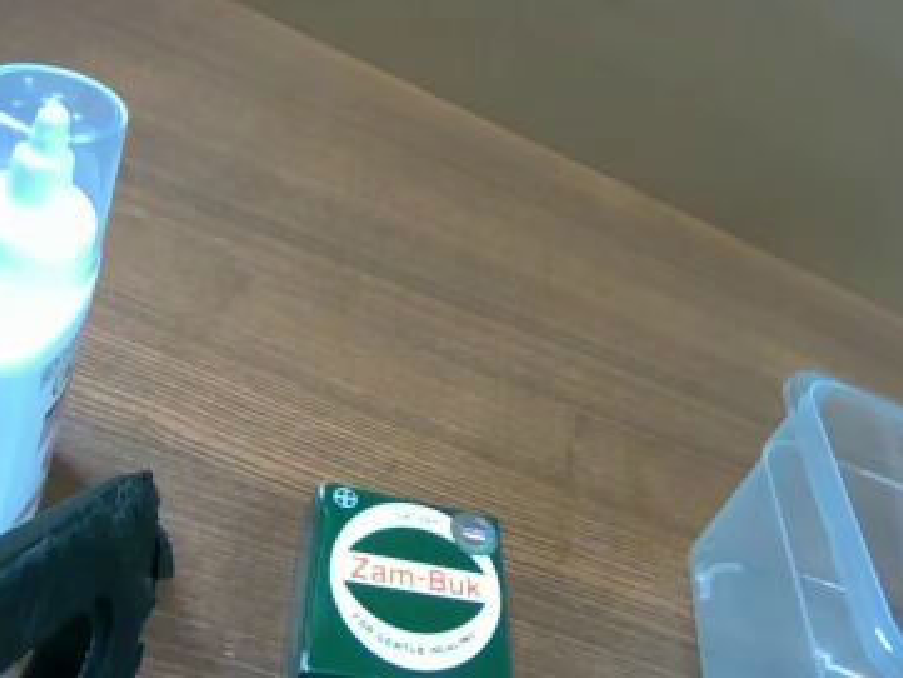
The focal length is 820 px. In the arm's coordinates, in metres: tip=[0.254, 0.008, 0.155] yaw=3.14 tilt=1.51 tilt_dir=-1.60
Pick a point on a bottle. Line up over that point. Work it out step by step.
Bottle: pixel (13, 273)
Where the gripper would land: below the image
Gap right in the image ≈ -0.091 m
Gap up in the image ≈ 0.067 m
Image right, in the arm's axes = (cos(yaw), sin(yaw)) = (cos(3.14), sin(3.14)) = (-1.000, 0.002)
Image up, in the arm's axes = (-sin(yaw), cos(yaw)) = (-0.002, -1.000)
Move = gap right · image right + gap up · image up = -0.091 · (-1.000, 0.002) + 0.067 · (-0.002, -1.000) = (0.091, -0.067) m
New position = tip + move = (0.254, 0.008) + (0.091, -0.067) = (0.345, -0.059) m
Length of the move = √(0.091² + (-0.067)²) = 0.113 m
Lined up already (within 0.02 m)? 0.113 ≥ 0.02, so no
